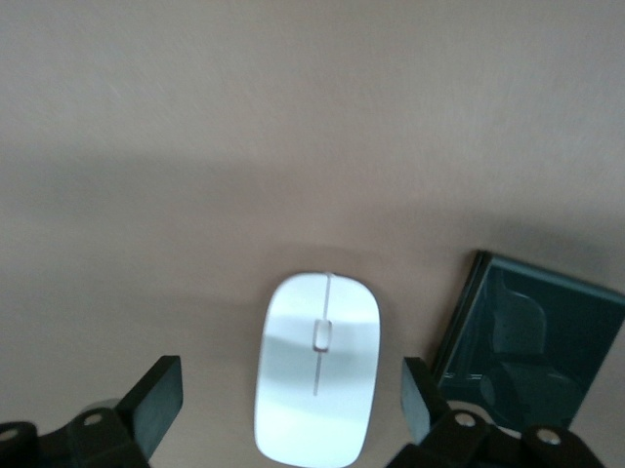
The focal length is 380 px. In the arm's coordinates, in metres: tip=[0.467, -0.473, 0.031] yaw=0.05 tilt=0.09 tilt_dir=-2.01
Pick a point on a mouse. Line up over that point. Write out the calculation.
Mouse: at (317, 366)
Going straight down, the gripper lands at: (295, 361)
Offset right in the image ~ 0.011 m
Offset up in the image ~ -0.002 m
Image right, in the arm's axes = (cos(yaw), sin(yaw)) = (cos(0.05), sin(0.05)) = (0.999, 0.050)
Image up, in the arm's axes = (-sin(yaw), cos(yaw)) = (-0.050, 0.999)
Move = offset right * image right + offset up * image up = 0.011 * (0.999, 0.050) + (-0.002) * (-0.050, 0.999) = (0.011, -0.001) m
Goal = tip + move = (0.467, -0.473) + (0.011, -0.001) = (0.478, -0.474) m
Length of the move = sqrt(0.011**2 + (-0.001)**2) = 0.011 m
Already lined up (within 0.02 m)? 0.011 < 0.02, so yes
